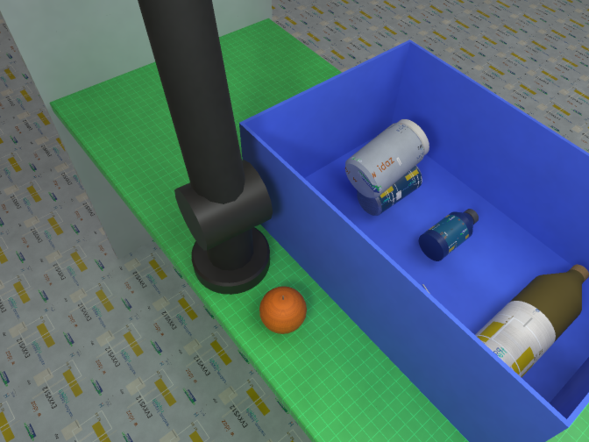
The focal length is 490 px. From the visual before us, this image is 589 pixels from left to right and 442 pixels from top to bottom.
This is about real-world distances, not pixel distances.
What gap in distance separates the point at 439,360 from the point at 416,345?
0.040 metres

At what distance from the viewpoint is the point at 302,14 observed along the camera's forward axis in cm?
257.8

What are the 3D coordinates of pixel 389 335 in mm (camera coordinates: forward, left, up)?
(740, -144, -173)

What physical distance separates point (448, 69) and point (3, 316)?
4.637 ft

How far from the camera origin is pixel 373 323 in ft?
2.501

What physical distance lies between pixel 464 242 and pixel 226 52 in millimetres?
771

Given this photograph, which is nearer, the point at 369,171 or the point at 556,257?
the point at 369,171

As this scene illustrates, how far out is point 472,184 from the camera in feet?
3.265

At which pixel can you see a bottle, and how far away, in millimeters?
[448, 234], 863 millimeters

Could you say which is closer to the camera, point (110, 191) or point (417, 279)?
point (417, 279)

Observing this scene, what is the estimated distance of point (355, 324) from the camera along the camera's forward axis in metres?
0.818

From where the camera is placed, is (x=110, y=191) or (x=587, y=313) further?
(x=110, y=191)

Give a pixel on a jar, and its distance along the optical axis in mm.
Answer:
[386,158], 842 mm

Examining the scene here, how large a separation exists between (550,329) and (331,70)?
31.60 inches

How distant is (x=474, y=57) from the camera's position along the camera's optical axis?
2390 millimetres

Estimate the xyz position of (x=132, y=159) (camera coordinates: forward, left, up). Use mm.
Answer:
(1039, 332, 127)

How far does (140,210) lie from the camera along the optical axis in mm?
957

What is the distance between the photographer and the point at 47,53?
3.500ft

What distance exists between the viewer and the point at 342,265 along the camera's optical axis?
2.457 feet
